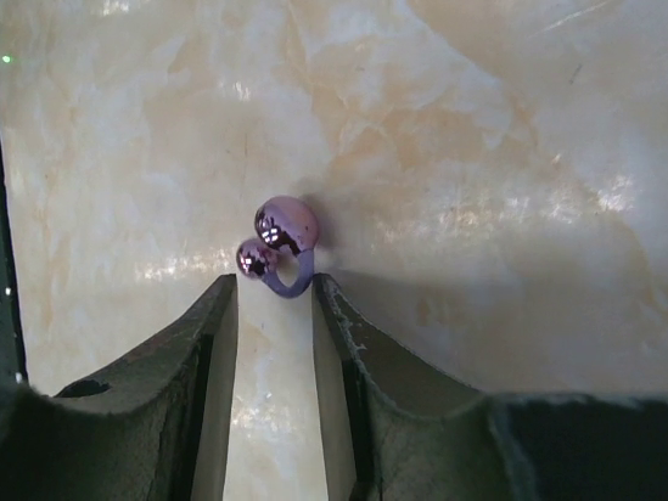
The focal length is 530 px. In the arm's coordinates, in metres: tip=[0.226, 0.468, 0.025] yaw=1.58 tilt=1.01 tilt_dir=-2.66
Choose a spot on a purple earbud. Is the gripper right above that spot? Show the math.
Purple earbud: pixel (284, 220)
Going straight down, the gripper lands at: (283, 283)
Offset right in the picture ≈ 0.004 m
Offset up in the picture ≈ 0.019 m
Picture right, in the arm's axes = (cos(yaw), sin(yaw)) = (cos(1.58), sin(1.58)) = (-0.009, 1.000)
Picture up, in the arm's axes = (-sin(yaw), cos(yaw)) = (-1.000, -0.009)
Move = offset right * picture right + offset up * picture up = 0.004 * (-0.009, 1.000) + 0.019 * (-1.000, -0.009) = (-0.019, 0.004) m
Goal = tip + move = (0.226, 0.468) + (-0.019, 0.004) = (0.207, 0.472) m
Distance to move = sqrt((-0.019)^2 + 0.004^2) = 0.019 m
Lined up (within 0.02 m)? 0.019 < 0.02, so yes
